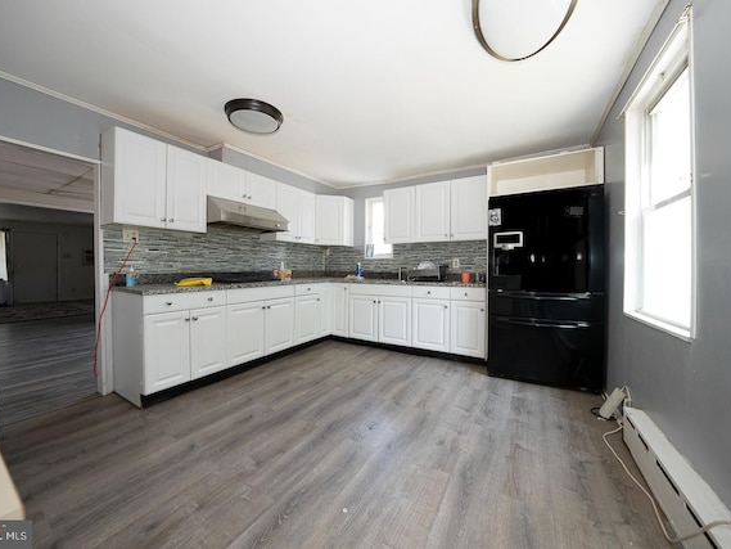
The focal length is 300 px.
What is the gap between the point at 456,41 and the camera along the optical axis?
1684 mm

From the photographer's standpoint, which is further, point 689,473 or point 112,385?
point 112,385

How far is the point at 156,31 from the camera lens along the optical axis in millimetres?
1570

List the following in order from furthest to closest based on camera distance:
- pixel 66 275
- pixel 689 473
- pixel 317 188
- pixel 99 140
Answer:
pixel 66 275, pixel 317 188, pixel 99 140, pixel 689 473

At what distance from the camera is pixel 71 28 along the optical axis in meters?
1.54

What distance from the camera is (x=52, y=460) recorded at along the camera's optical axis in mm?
1490

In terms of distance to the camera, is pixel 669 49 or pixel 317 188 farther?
pixel 317 188

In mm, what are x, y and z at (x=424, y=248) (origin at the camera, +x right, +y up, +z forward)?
(755, 334, 3906)

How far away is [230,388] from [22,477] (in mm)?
1170

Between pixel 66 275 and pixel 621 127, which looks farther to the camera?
pixel 66 275

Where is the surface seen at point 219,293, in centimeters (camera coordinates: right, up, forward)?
(-126, -17, 251)

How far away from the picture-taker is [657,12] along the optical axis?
5.00ft

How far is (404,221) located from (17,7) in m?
3.26

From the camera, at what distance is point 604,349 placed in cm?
242

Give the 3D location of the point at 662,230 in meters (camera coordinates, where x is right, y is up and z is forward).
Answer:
(1.62, 0.24, 1.70)

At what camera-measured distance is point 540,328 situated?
2.60 m

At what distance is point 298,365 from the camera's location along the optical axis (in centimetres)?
299

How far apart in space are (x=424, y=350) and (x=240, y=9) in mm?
3154

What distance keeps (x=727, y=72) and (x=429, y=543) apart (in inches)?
76.2

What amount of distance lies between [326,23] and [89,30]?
1289 mm

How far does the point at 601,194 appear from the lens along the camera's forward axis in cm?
238

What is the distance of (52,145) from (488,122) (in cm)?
339

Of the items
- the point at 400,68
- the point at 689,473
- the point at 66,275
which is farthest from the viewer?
the point at 66,275
